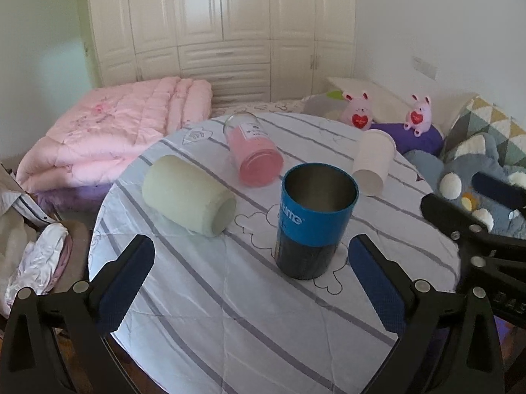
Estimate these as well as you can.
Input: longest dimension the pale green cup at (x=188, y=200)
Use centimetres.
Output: 11.8 centimetres.
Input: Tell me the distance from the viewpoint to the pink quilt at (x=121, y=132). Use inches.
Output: The pink quilt at (x=121, y=132) sits about 33.8 inches away.
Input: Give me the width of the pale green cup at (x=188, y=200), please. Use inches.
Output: It measures about 2.8 inches.
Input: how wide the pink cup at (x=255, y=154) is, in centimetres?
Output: roughly 6.3 centimetres
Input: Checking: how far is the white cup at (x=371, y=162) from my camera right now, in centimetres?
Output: It's roughly 30.1 centimetres from the lens.
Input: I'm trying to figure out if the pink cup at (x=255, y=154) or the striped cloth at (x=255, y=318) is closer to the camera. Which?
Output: The striped cloth, it seems.
